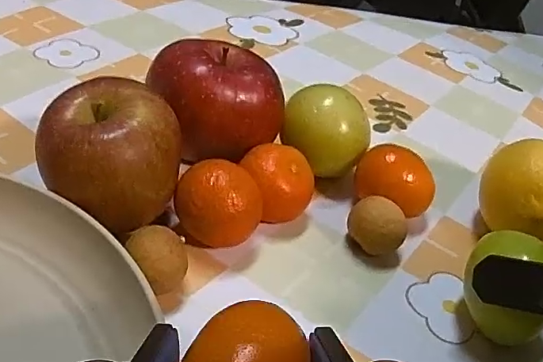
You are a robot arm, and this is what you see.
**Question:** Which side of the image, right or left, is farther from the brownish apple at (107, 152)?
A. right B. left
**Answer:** A.

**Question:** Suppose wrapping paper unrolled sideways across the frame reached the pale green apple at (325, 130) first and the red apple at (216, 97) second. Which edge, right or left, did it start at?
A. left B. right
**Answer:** B.

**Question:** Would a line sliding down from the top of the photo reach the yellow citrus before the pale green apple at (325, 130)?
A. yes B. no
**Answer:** B.

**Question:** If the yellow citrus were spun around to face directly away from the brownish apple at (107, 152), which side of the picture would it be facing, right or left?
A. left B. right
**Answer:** B.

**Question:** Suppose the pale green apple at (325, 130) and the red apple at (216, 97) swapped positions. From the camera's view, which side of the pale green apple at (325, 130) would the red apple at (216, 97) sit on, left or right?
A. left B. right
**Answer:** B.

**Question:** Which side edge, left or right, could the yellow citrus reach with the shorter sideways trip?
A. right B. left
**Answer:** A.

